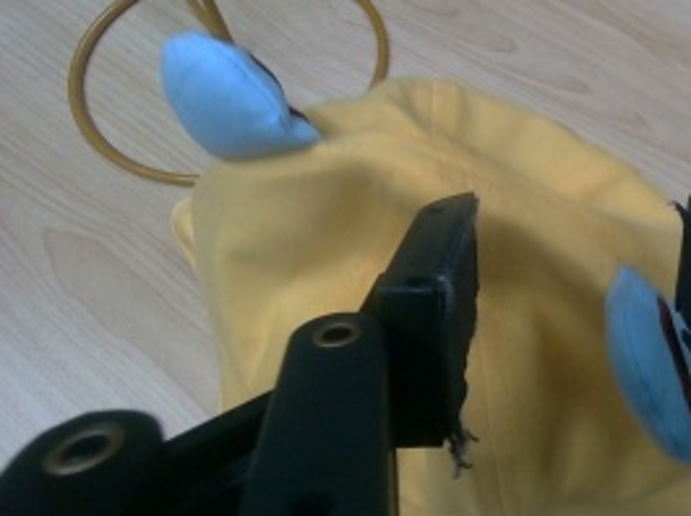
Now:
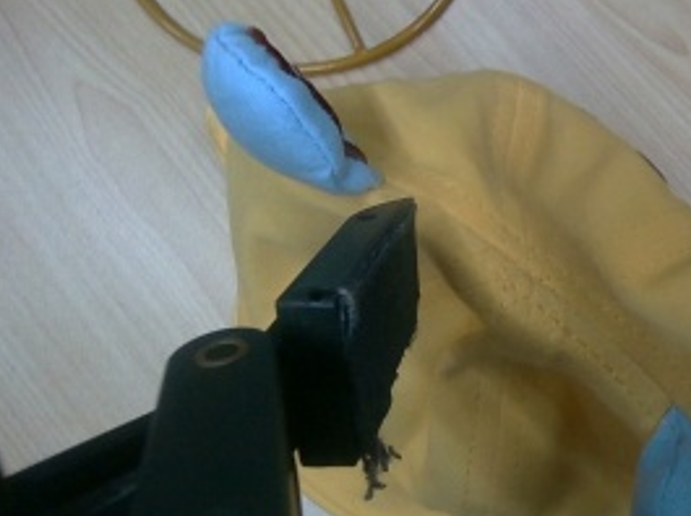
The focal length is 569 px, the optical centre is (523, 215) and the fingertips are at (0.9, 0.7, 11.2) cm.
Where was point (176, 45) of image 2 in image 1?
[138, 180]
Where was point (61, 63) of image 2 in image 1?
[29, 218]
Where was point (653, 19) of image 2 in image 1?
[554, 72]
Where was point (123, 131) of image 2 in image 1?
[93, 263]
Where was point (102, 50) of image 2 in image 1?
[69, 199]
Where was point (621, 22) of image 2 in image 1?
[528, 80]
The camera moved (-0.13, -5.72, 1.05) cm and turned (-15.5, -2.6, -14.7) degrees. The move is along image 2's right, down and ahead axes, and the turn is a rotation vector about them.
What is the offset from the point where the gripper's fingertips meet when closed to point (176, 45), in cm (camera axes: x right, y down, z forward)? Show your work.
Same point in image 1: (138, 180)
Lens distortion: small
Corrected for the turn = (138, 180) rotated by (15.5, 2.6, 14.7) degrees = (188, -77)
Disparity in y = -77 − 45 = -122 px
Pixels from centre = -77 − 215 = -292 px
Depth = (focal length × move down − pixels from centre × move ahead) ÷ disparity = (569 × (-5.72) − (-292) × 1.05) ÷ (-122) = (-3254.68 − (-306.6)) ÷ (-122) = -2948.08 ÷ (-122) = 24.2 cm
Right of the camera ≈ -15.0 cm
Down from the camera ≈ -7.3 cm
From the fingertips = (right, down, depth) − fingertips = (-15.0, -7.3, 24.2) − (0.9, 0.7, 11.2) = (-15.9, -8.0, 13.0) cm
Between the fingers? no
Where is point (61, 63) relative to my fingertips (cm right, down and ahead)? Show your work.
Same point in image 1: (29, 218)
Lens distortion: small
Corrected for the turn = (29, 218) rotated by (15.5, 2.6, 14.7) degrees = (78, -64)
Disparity in y = -64 − 63 = -127 px
Pixels from centre = -64 − 215 = -279 px
Depth = (focal length × move down − pixels from centre × move ahead) ÷ disparity = (569 × (-5.72) − (-279) × 1.05) ÷ (-127) = (-3254.68 − (-292.95)) ÷ (-127) = -2961.73 ÷ (-127) = 23.3 cm
Right of the camera ≈ -19.1 cm
Down from the camera ≈ -6.3 cm
From the fingertips = (right, down, depth) − fingertips = (-19.1, -6.3, 23.3) − (0.9, 0.7, 11.2) = (-20.0, -7.0, 12.1) cm
Between the fingers? no
